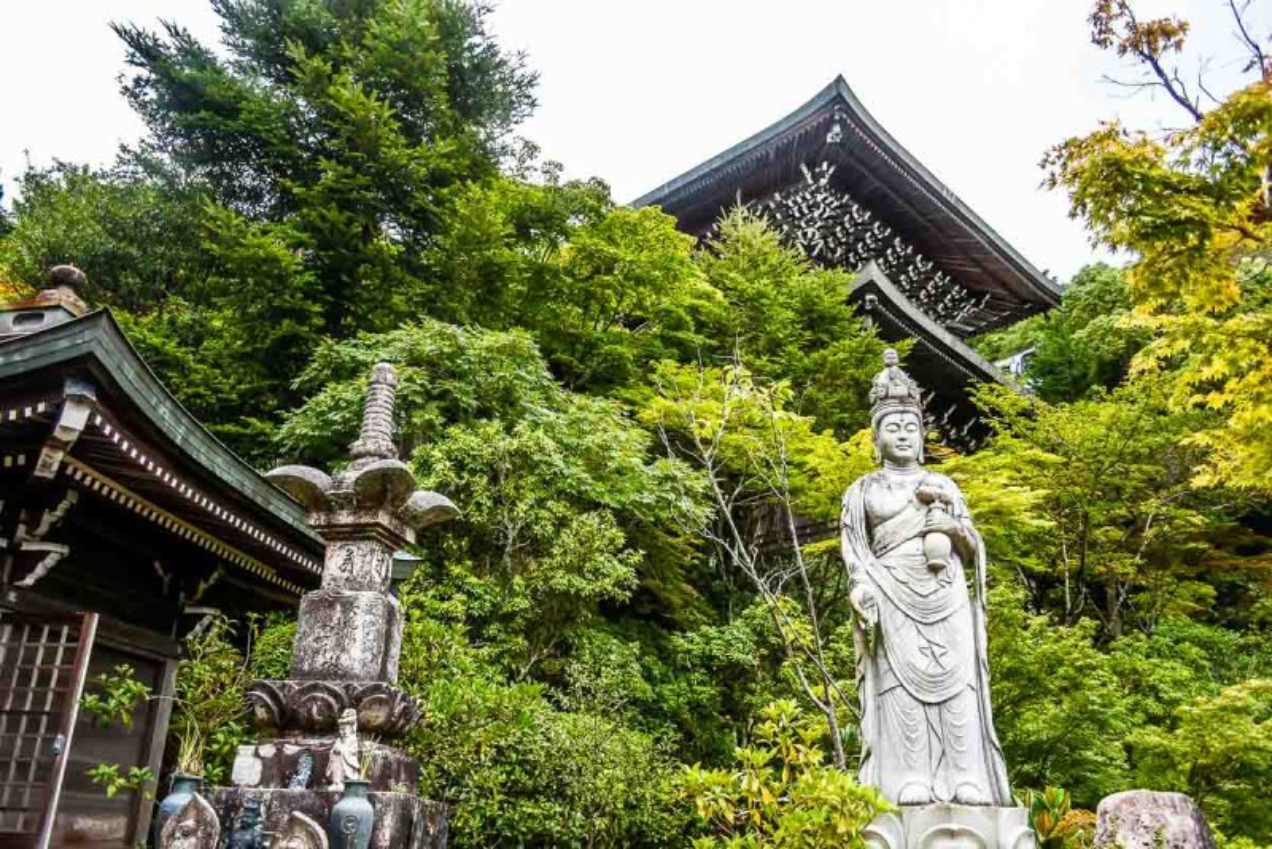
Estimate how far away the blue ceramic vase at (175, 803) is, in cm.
405.9
